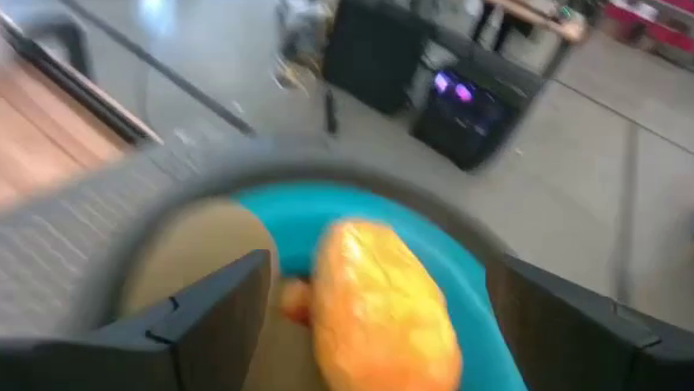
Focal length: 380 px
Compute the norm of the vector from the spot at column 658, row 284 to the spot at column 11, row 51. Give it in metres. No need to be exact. About 2.7m, straight-line.
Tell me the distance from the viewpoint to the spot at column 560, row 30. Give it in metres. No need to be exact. It's 2.0m away.
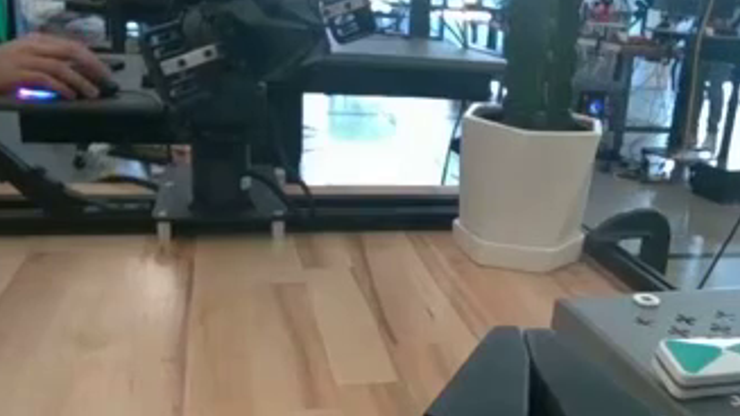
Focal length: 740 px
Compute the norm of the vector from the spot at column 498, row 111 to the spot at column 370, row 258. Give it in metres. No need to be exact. About 0.2m, straight-line.
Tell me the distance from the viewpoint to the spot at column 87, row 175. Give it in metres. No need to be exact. It's 1.0m away.
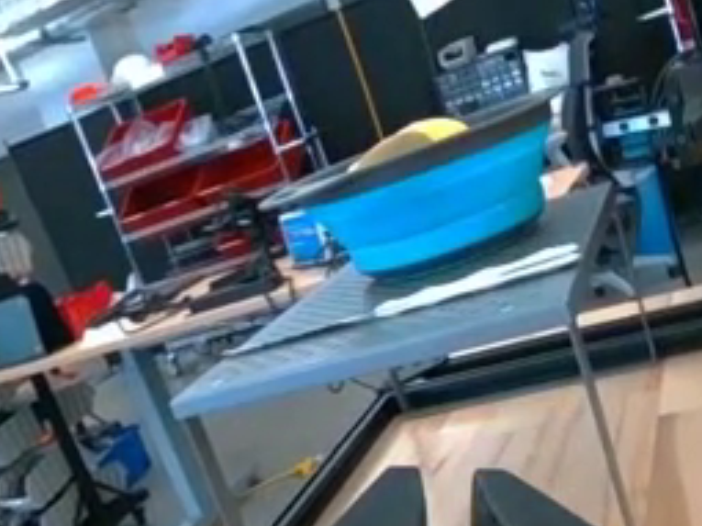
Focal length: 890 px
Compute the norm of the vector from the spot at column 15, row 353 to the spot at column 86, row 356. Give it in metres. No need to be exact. About 0.3m, straight-line.
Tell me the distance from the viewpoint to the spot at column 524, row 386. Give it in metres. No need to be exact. It's 0.8m away.
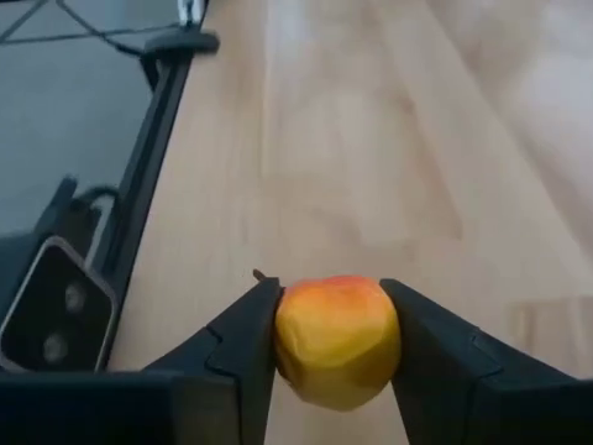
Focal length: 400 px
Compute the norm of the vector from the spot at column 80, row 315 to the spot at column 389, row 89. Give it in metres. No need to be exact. About 0.2m, straight-line.
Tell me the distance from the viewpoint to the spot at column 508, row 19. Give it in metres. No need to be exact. It's 0.3m away.
